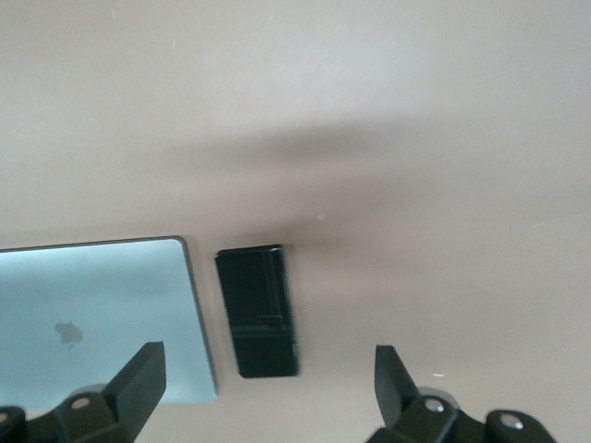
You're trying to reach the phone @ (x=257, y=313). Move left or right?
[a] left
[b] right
[a] left
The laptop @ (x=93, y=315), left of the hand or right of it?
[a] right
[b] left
[b] left
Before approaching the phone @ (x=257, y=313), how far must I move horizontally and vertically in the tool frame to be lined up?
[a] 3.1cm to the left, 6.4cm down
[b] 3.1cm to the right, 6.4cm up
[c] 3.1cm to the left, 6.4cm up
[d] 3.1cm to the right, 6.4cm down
[a] 3.1cm to the left, 6.4cm down
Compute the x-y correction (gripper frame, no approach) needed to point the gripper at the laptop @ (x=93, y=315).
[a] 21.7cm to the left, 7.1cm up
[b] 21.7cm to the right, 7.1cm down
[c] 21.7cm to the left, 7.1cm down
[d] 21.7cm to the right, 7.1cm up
[c] 21.7cm to the left, 7.1cm down
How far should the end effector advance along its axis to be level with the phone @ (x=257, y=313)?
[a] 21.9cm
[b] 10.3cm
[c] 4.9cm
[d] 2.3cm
[a] 21.9cm
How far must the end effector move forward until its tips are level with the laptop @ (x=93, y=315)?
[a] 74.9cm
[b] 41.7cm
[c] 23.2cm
[c] 23.2cm
